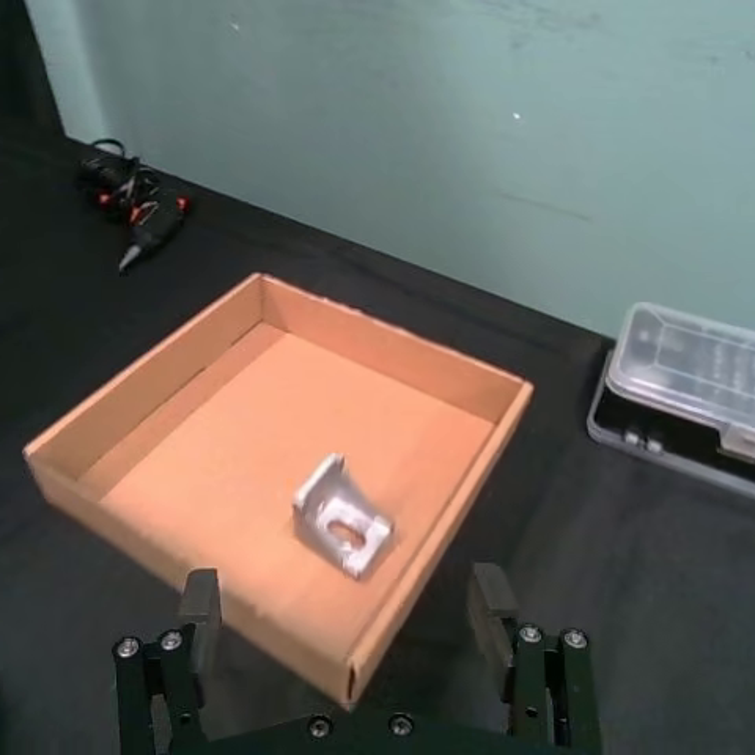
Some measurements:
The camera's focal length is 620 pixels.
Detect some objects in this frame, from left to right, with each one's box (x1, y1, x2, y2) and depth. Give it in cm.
1. brown cardboard box: [25, 275, 532, 705], 36.6 cm
2. silver metal bracket: [293, 453, 395, 579], 31.9 cm

